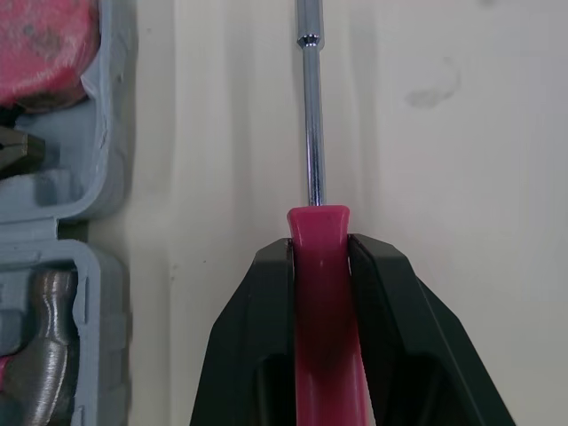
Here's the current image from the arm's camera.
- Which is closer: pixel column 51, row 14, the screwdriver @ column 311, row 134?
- I'd say the screwdriver @ column 311, row 134.
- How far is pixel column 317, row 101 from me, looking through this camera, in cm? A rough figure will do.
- 12 cm from the camera.
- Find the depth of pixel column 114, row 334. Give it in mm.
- Pixel column 114, row 334 sits about 127 mm away.
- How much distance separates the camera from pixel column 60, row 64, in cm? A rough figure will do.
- Roughly 14 cm.
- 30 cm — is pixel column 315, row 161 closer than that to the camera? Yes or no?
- Yes
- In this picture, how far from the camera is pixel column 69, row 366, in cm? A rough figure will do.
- 12 cm, roughly.
